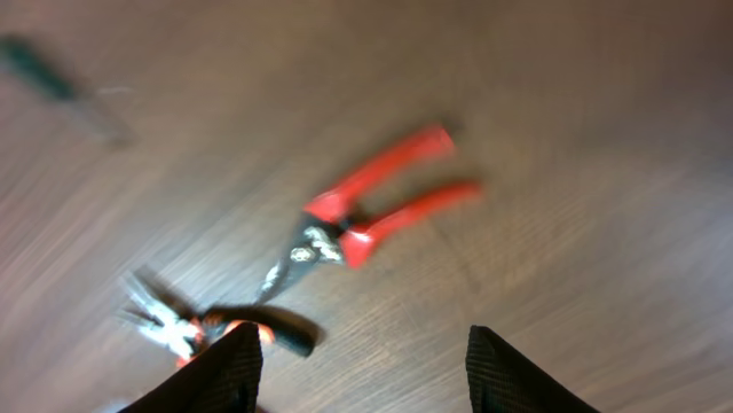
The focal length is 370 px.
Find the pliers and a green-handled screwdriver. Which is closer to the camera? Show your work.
Pliers: pixel (335, 240), depth: about 25.4 cm
Green-handled screwdriver: pixel (24, 62), depth: about 30.4 cm
Compare the depths: 25.4 < 30.4
Closer to the camera: pliers
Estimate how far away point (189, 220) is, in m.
0.282
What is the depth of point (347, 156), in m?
0.252
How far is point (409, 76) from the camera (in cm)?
24.0
